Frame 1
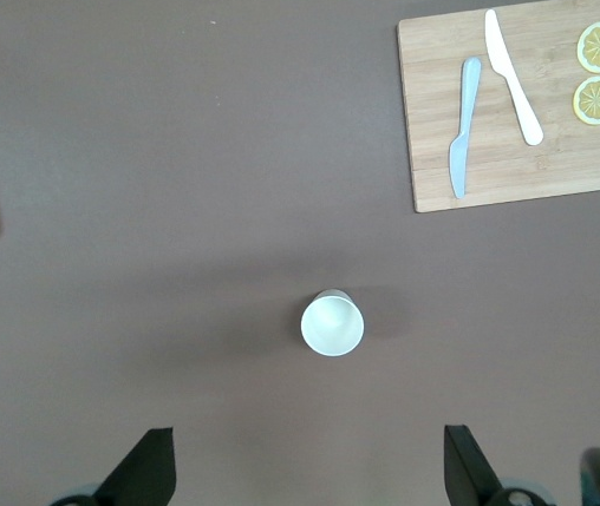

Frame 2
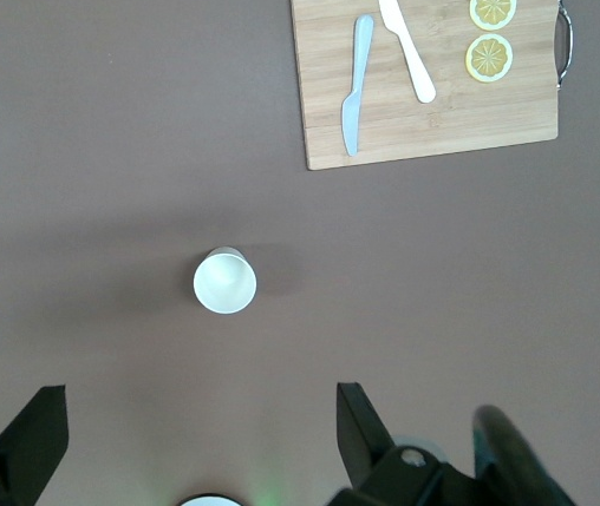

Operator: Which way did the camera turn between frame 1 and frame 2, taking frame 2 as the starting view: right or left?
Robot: left
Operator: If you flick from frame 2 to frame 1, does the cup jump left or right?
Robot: right
